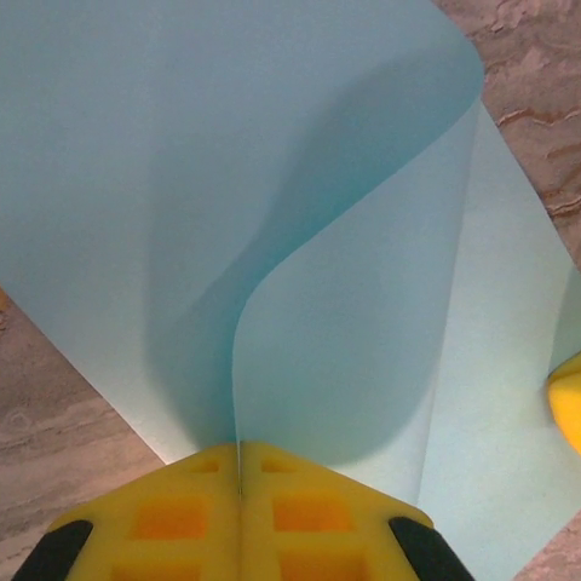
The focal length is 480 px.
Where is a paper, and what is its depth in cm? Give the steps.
Pixel: (212, 190)
Edge pixels: (86, 375), (456, 31)
Size in pixels = sqrt((456 - 86)^2 + (375 - 31)^2) = 505 px
True size: about 10.1 cm
Depth = focal length * true size / size in pixels = 480 * 10.1 / 505 = 9.6 cm
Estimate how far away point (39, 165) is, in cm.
8.3
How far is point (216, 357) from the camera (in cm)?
9.3
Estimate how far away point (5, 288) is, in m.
0.085
